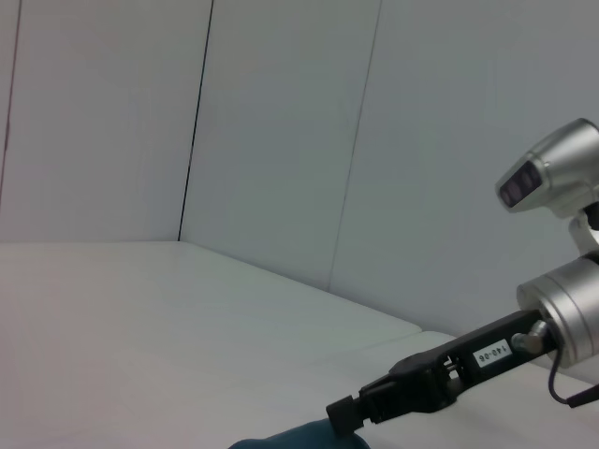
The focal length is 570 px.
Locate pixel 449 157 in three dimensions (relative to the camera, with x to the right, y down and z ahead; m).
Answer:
(0.242, -0.110, 0.887)

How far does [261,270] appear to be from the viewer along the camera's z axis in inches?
43.22

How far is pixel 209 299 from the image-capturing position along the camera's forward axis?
83.3cm

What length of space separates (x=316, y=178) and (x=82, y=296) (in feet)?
1.527

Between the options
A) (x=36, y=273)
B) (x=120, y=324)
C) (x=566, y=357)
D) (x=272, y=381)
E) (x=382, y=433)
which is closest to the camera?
(x=566, y=357)

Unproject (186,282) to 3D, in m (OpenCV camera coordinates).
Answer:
(-0.170, 0.087, 0.909)

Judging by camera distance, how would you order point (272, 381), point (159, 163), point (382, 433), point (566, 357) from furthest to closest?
point (159, 163) → point (272, 381) → point (382, 433) → point (566, 357)

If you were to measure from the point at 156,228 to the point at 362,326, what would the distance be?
54.4 centimetres

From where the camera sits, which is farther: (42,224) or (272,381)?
(42,224)

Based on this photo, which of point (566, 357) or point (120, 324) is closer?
point (566, 357)

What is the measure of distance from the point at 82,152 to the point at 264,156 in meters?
0.329

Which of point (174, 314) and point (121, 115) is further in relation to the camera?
point (121, 115)

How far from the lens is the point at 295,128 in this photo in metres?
1.064

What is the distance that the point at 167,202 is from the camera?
1.202m

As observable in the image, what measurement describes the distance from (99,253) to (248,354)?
1.551ft

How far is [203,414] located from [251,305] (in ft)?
1.198

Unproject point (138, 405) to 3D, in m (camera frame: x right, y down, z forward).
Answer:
(-0.130, 0.148, 0.480)

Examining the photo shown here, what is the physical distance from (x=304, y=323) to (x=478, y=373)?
424 millimetres

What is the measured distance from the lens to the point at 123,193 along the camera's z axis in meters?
1.106

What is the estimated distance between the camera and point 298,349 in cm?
68.9

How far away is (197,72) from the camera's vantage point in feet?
3.908

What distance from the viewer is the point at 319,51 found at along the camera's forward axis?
1.028 m

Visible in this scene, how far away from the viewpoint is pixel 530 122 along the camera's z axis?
2.678ft
